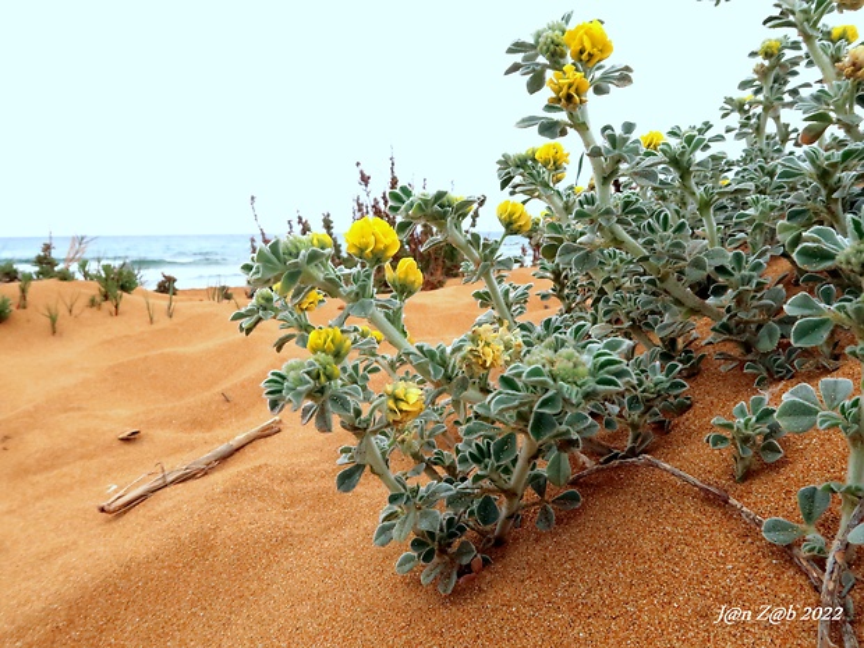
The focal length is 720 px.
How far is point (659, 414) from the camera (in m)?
0.239
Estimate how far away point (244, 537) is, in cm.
27.0
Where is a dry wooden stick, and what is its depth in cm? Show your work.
Pixel: (186, 470)
Endpoints: (101, 512), (280, 422)
Size in the image = sqrt((280 - 101)^2 + (512 - 422)^2) = 200 px
Actual size: about 9.6 cm
Depth = focal length * actual size / size in the image = 720 * 9.6 / 200 = 34.6 cm
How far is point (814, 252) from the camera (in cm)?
16.4
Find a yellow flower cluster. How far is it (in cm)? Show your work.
Pixel: (488, 349)
Endpoints: (463, 364), (514, 336)
Size in the image = sqrt((514 - 463)^2 + (364 - 336)^2) = 58 px
Actual size: about 1.6 cm
Depth = focal length * actual size / size in the image = 720 * 1.6 / 58 = 19.9 cm
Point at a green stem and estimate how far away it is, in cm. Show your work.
Pixel: (626, 238)
Endpoints: (573, 116), (712, 319)
Size in the image = sqrt((712 - 573)^2 + (319 - 116)^2) = 246 px
Actual size: about 8.1 cm
Depth = focal length * actual size / size in the image = 720 * 8.1 / 246 = 23.7 cm
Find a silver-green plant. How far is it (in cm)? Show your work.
Pixel: (749, 435)
Endpoints: (735, 480), (767, 399)
Size in the image = sqrt((767 - 735)^2 + (480 - 399)^2) = 87 px
Actual size: about 2.5 cm
Depth = focal length * actual size / size in the image = 720 * 2.5 / 87 = 20.7 cm
